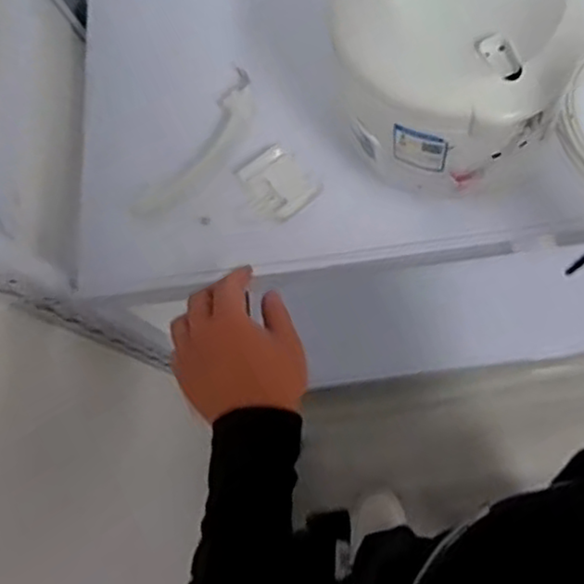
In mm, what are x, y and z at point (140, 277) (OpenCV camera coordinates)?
(-151, -17, 747)

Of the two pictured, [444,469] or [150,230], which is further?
[444,469]

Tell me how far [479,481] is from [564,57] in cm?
126.2

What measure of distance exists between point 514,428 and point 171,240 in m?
1.09

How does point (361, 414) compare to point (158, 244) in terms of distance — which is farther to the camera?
point (361, 414)

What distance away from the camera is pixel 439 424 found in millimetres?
1588

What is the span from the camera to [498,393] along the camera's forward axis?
157.6cm

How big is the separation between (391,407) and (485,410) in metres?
0.21

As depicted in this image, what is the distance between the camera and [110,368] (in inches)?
35.63

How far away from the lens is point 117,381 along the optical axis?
0.91 m

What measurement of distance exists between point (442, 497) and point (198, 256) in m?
1.04

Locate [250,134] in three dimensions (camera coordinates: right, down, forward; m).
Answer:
(-0.043, -0.168, 0.743)

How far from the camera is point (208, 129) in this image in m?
0.75

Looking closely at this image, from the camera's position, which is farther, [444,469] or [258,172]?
[444,469]

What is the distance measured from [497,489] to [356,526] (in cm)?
31.8

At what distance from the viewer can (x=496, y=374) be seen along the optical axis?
1573 millimetres

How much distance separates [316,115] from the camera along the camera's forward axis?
29.06 inches

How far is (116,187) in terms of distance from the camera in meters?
0.75

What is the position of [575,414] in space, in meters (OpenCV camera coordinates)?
(0.629, 0.273, 1.530)

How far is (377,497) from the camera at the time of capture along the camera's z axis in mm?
1557

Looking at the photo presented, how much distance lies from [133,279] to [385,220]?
26.6 centimetres
